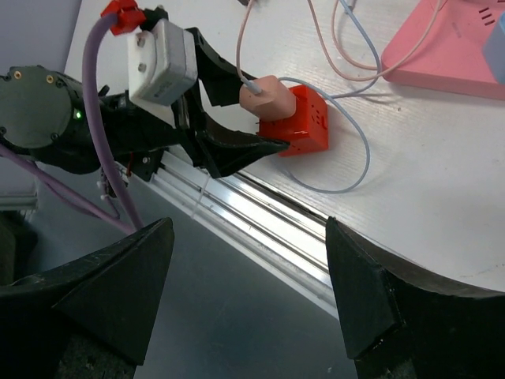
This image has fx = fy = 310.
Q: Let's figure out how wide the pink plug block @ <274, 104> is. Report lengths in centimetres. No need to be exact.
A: 5 cm
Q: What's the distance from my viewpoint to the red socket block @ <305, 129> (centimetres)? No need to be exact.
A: 31 cm
